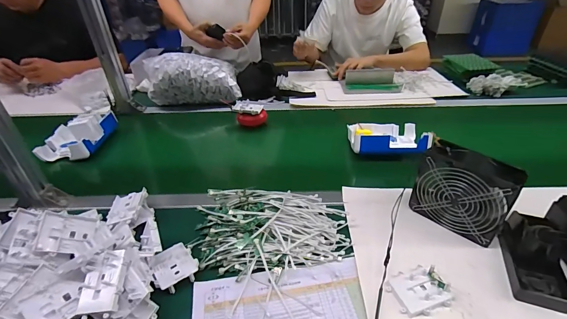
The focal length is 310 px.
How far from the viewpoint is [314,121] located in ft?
5.199

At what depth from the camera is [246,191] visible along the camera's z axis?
0.629m

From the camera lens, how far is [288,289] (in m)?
0.493

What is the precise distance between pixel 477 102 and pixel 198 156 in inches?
42.06

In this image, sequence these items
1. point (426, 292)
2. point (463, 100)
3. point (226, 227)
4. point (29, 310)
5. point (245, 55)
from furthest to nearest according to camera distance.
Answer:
point (245, 55)
point (463, 100)
point (226, 227)
point (426, 292)
point (29, 310)

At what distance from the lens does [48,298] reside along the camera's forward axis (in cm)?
42.0

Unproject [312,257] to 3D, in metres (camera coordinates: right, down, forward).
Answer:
(0.049, 0.166, 0.523)

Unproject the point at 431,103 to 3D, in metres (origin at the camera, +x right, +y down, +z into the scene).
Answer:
(0.470, -0.178, 0.984)

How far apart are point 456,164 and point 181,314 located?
1.712 ft

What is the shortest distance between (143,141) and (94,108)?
0.572 ft

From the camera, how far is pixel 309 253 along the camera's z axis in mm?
528

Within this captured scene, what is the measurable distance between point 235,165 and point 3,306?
1124 millimetres

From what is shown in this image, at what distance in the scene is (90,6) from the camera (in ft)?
2.575

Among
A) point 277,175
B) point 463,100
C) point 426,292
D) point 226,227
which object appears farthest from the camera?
point 277,175

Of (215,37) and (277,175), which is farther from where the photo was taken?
(277,175)

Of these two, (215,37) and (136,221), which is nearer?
(136,221)

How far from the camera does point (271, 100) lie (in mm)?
1038

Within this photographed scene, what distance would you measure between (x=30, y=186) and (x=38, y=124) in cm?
41.9

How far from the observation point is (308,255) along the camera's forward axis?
52.6cm

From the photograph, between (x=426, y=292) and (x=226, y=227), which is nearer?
(x=426, y=292)

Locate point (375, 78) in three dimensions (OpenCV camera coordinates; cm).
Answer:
(32.2, -28.2, 108.2)

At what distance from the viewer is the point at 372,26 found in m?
1.256

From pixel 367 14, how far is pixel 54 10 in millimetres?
1161
